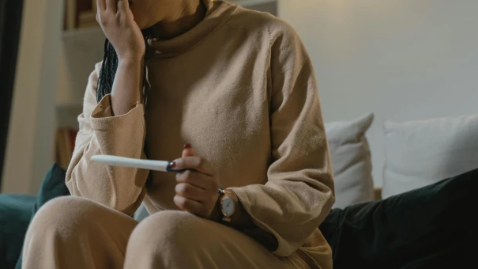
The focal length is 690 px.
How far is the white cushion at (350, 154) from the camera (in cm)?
188.4
